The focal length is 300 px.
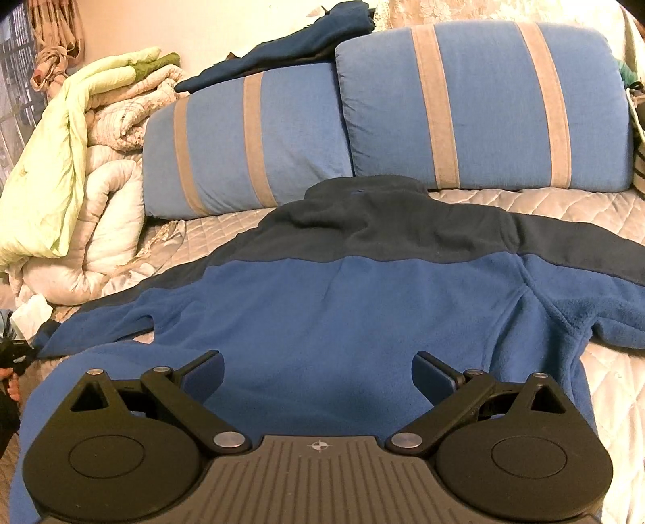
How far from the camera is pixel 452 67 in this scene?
36.7cm

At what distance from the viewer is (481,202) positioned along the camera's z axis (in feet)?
1.390

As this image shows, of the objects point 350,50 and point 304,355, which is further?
point 350,50

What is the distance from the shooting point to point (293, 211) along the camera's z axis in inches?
18.35

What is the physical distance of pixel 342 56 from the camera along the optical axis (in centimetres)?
45.1

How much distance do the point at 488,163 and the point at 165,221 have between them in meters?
0.794

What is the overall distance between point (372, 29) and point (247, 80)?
0.285 m

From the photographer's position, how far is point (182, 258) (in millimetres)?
597

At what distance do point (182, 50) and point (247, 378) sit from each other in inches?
45.79

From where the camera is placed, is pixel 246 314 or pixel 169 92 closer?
pixel 246 314

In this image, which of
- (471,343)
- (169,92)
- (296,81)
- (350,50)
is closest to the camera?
(471,343)

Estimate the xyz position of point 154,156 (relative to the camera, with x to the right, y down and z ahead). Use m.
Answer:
(-0.423, -0.326, 0.649)

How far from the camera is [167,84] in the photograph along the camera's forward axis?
75.5 centimetres

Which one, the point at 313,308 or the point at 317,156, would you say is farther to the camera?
the point at 317,156

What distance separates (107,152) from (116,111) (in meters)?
0.131

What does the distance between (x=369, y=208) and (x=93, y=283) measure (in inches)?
24.84

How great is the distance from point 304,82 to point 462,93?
0.308 meters

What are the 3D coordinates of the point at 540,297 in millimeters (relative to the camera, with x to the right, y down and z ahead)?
(210, 15, 225)

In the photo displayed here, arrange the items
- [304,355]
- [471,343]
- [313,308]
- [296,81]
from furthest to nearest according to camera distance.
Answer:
[296,81] → [313,308] → [304,355] → [471,343]

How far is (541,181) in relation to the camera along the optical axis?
38.3cm

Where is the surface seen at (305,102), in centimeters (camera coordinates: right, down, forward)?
(-2.2, -35.2, 51.6)

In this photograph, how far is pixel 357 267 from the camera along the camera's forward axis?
1.160 feet

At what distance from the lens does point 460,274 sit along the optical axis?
302 millimetres
